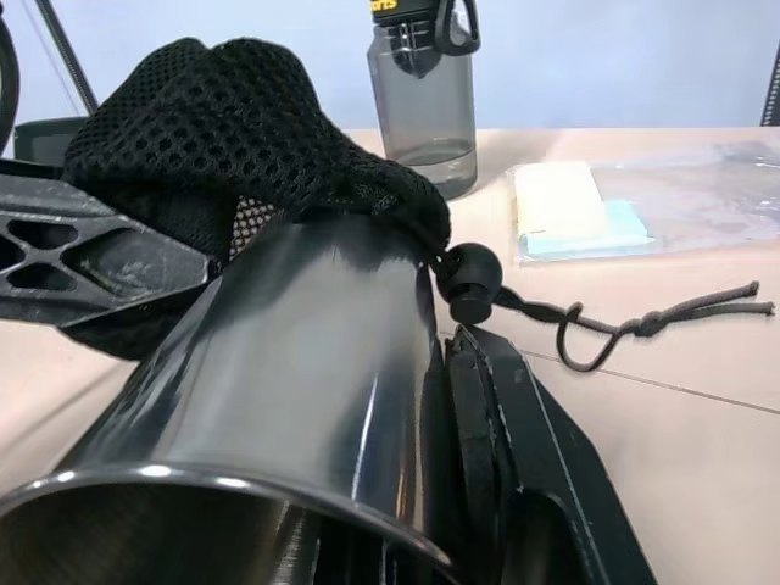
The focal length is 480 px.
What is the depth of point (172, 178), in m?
0.086
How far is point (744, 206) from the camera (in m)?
0.317
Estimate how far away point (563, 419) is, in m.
0.063
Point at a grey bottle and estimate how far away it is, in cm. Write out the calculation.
Location: (419, 99)
Endpoints: (375, 99), (473, 99)
Span in pixels = 473 - 375 = 98 px
Physical span ≈ 8.2 cm
Depth = focal length · physical span / span in pixels = 480 · 8.2 / 98 = 40.2 cm
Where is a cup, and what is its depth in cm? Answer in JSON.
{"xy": [282, 402], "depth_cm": 5.3}
